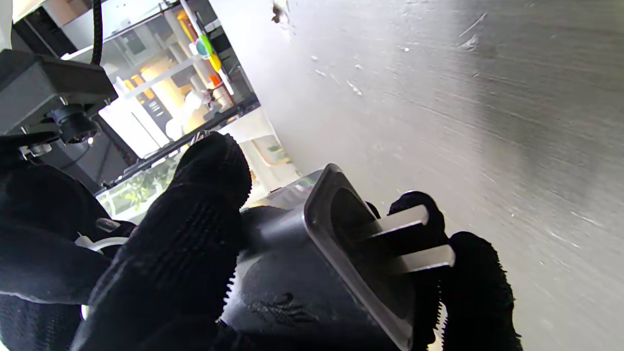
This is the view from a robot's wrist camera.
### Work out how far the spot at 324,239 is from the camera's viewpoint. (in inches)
About 3.1 inches.

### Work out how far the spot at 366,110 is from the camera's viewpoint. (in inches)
About 10.2 inches.

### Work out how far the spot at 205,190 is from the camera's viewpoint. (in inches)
About 3.0 inches.

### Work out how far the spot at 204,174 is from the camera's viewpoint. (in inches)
About 3.3 inches.

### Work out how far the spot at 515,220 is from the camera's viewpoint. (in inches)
About 6.5 inches.

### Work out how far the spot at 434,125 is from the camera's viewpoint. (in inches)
About 7.3 inches.

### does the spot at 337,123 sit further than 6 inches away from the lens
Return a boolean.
true

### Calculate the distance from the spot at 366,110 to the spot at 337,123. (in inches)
approx 3.5 inches

